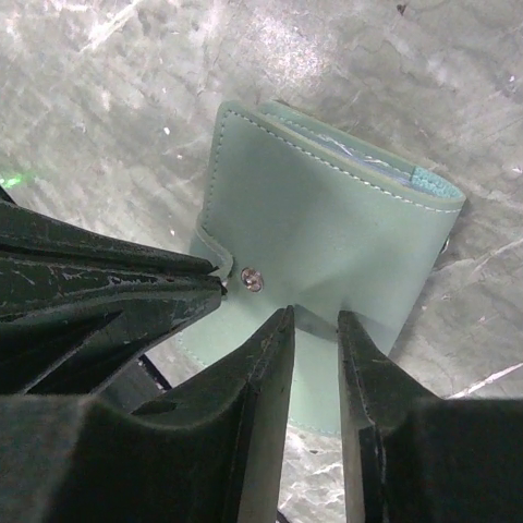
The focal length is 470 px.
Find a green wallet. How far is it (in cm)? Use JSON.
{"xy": [328, 217], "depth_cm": 13.8}
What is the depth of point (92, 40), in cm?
18.9
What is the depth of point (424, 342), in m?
0.169
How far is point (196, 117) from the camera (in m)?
0.178
